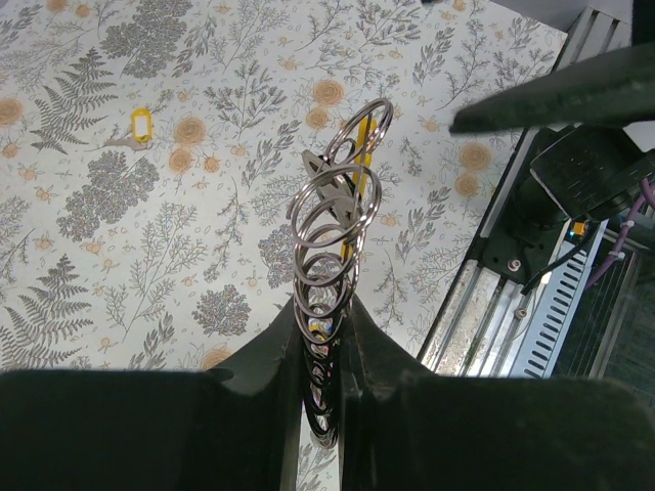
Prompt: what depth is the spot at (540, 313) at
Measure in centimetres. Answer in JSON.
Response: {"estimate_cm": 44.1}

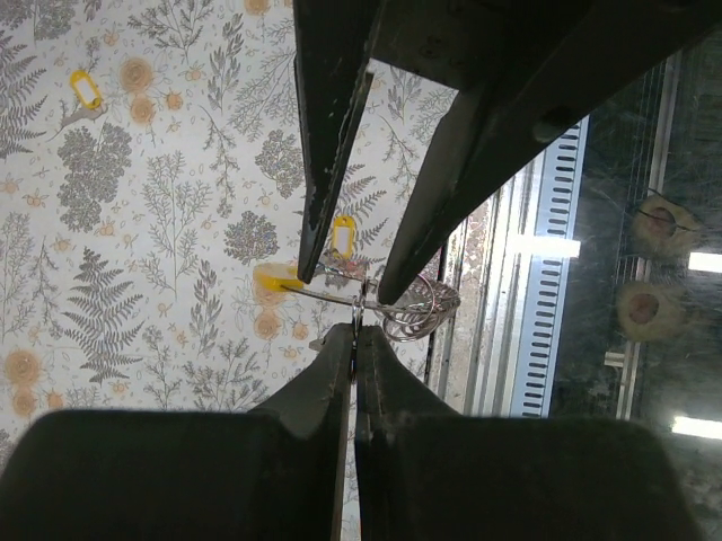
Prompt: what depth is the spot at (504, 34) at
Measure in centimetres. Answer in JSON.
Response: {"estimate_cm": 10.3}

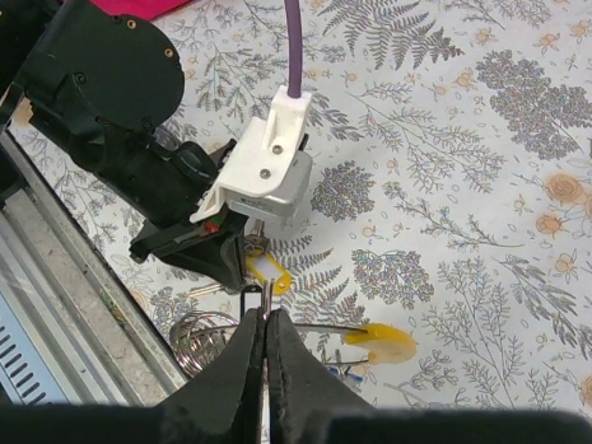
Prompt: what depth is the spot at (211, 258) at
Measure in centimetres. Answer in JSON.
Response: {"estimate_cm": 38.8}

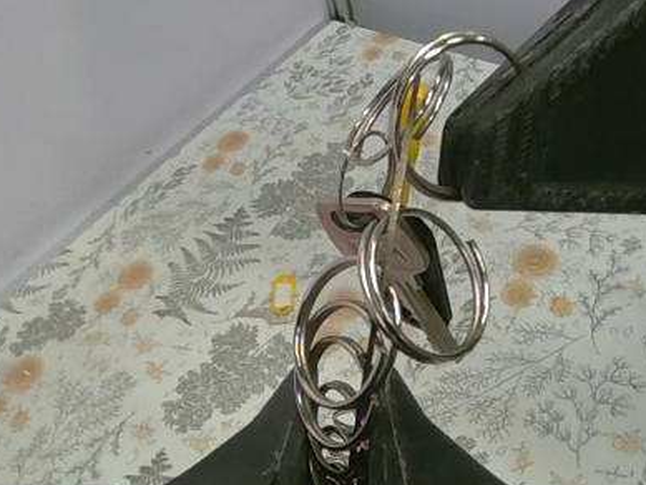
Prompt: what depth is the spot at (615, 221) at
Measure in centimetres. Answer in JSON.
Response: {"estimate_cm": 59.6}

